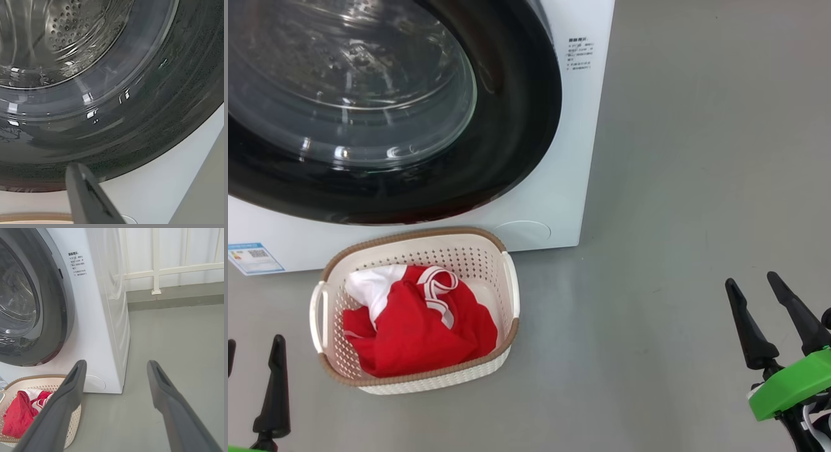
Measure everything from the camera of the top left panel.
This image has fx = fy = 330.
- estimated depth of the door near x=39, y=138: 398 millimeters
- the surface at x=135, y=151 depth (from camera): 433 millimeters
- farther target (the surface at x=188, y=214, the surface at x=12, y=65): the surface at x=188, y=214
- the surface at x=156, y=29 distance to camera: 395 millimeters
